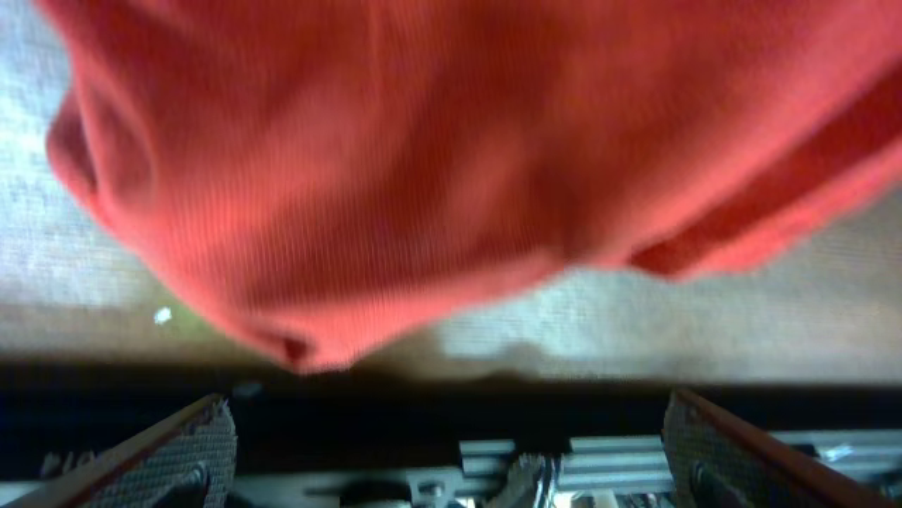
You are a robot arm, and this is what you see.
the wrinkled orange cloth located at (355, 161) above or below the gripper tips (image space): Above.
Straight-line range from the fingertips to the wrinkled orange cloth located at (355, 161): 6 cm.
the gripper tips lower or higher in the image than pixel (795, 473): Higher.
